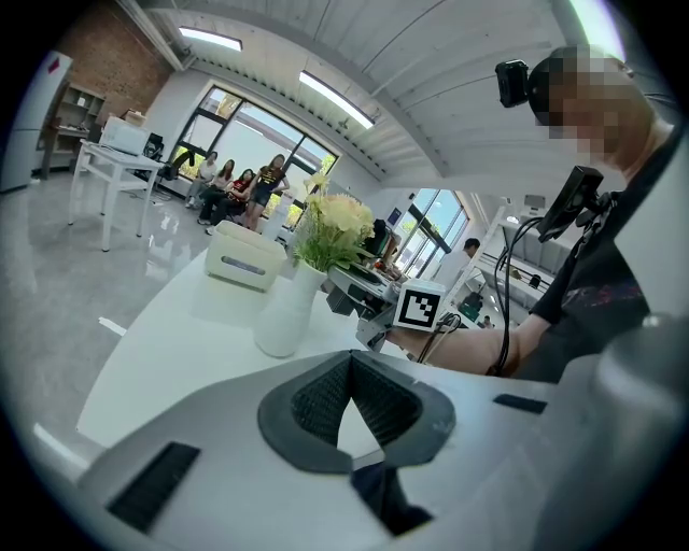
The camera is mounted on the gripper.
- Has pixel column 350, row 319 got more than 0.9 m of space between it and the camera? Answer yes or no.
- No
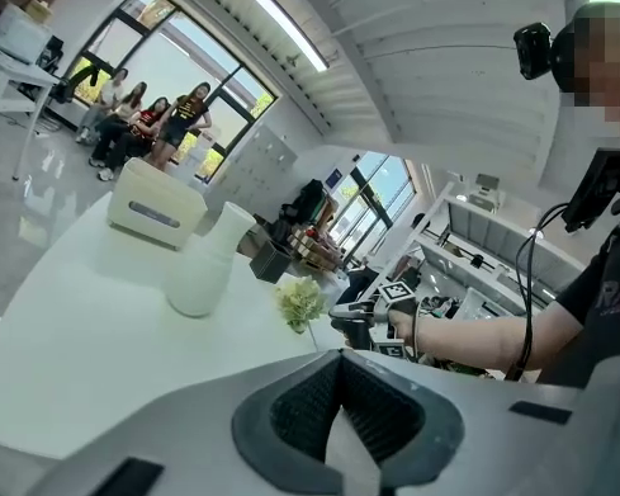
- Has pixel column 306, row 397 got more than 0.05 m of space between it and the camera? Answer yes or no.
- Yes
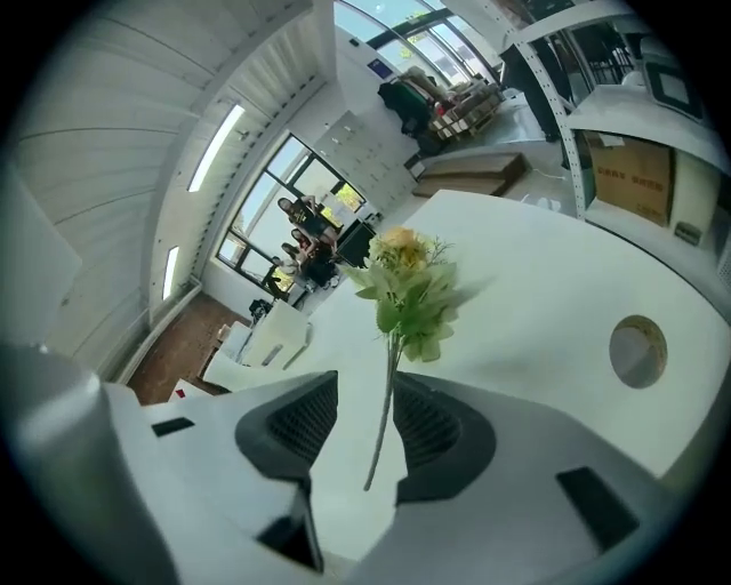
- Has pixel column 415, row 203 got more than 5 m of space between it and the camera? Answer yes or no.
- No
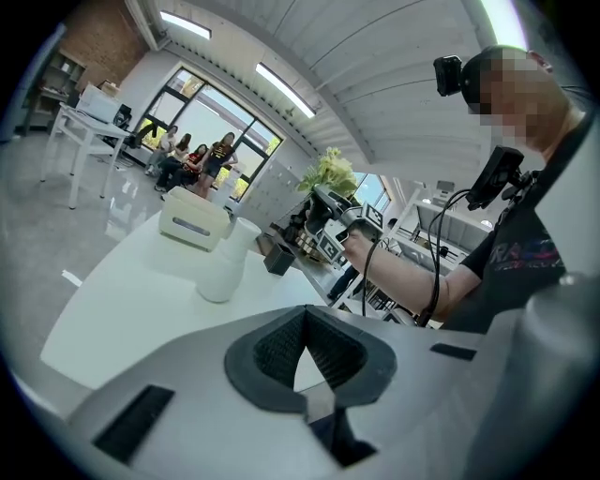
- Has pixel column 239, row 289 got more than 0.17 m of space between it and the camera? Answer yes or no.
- Yes
